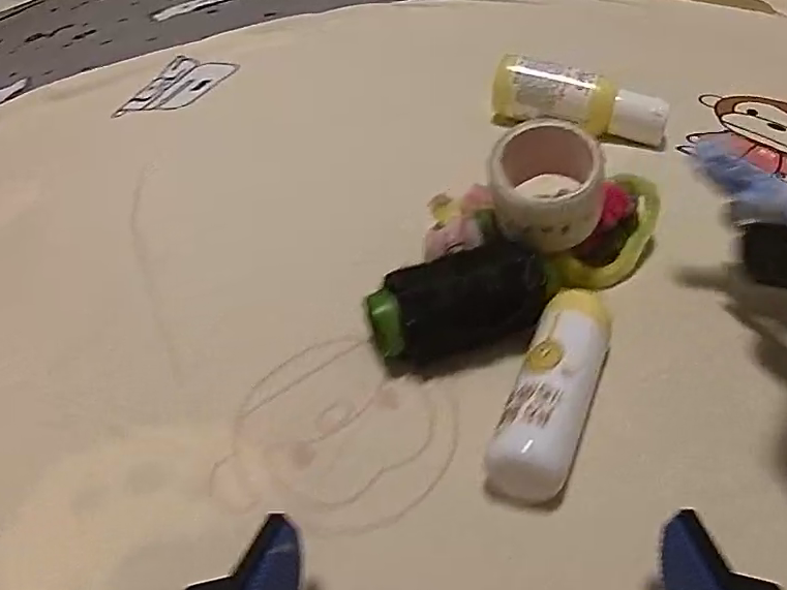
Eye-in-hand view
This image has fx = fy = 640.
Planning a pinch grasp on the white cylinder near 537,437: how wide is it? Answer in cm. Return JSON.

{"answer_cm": 1.9}

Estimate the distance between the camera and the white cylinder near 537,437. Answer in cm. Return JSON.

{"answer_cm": 14.3}

